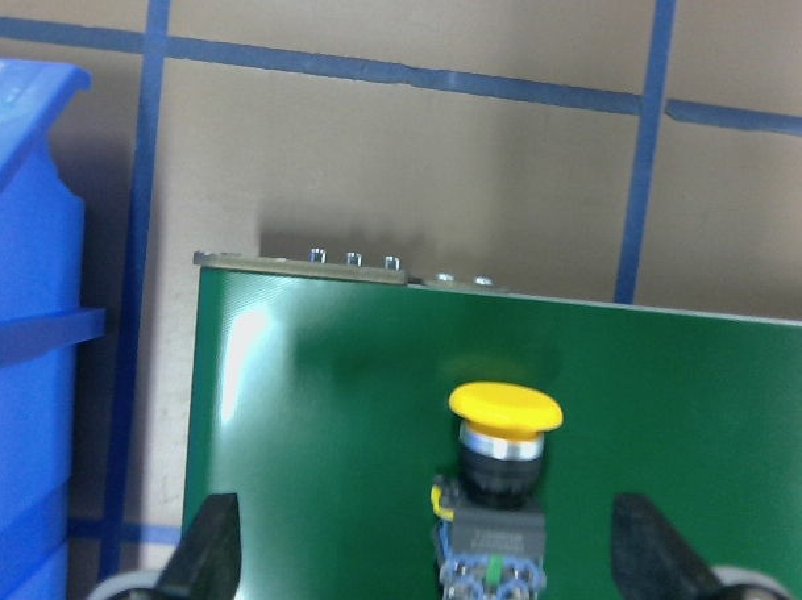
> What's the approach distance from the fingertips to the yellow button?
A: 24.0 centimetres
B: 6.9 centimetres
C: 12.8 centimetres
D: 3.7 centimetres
B
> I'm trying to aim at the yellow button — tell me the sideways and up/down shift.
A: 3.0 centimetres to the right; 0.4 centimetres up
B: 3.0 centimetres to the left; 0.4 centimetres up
A
